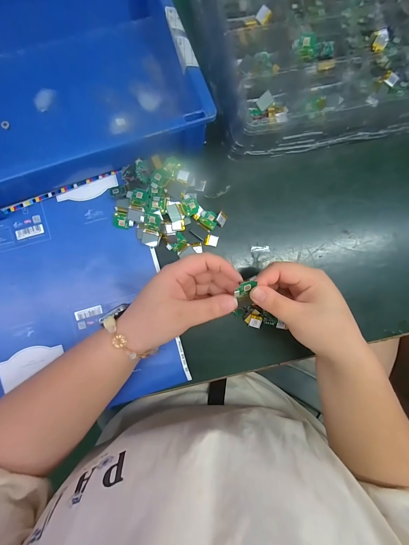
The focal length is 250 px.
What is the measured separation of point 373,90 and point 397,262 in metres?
0.221

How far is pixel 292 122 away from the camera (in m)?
0.288

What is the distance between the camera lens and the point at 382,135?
33.3 cm

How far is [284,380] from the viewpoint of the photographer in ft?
1.509

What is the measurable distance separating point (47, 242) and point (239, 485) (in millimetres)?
324

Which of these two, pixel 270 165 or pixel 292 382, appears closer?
pixel 270 165

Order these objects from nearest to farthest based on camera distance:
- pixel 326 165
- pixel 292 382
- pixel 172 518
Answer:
pixel 172 518
pixel 326 165
pixel 292 382

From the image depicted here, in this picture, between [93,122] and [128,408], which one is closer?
[93,122]

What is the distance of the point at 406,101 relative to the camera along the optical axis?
29.8 cm

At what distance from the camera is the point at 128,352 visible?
0.783 ft

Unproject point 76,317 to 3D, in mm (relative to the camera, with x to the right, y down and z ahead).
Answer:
(-157, 56, 303)

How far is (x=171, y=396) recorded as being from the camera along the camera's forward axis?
393 millimetres

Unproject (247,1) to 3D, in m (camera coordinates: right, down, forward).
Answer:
(0.051, -0.323, 0.293)

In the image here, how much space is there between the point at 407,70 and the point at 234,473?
1.596ft

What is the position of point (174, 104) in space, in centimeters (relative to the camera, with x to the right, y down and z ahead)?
(-3.7, -20.8, 30.6)

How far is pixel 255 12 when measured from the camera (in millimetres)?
298

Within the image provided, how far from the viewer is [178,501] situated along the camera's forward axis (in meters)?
0.187

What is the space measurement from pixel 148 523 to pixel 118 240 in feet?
0.862

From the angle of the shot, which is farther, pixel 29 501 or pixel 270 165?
pixel 270 165

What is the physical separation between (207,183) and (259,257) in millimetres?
120

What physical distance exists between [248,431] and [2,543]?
0.692ft

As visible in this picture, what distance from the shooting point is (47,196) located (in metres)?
0.304

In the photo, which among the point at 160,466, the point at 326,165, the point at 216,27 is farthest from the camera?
the point at 326,165
